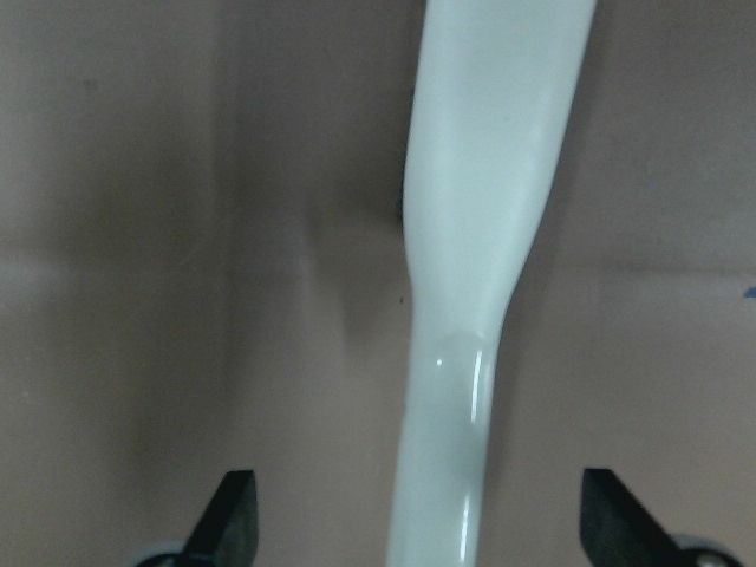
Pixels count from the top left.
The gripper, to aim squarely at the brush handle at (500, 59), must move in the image up.
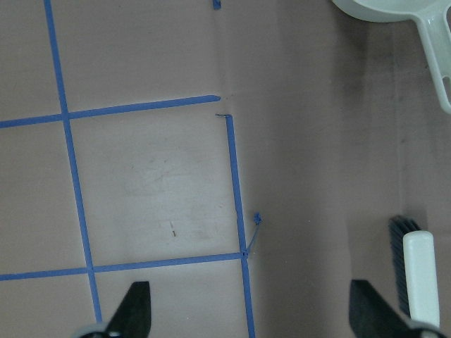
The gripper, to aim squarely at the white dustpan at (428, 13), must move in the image up.
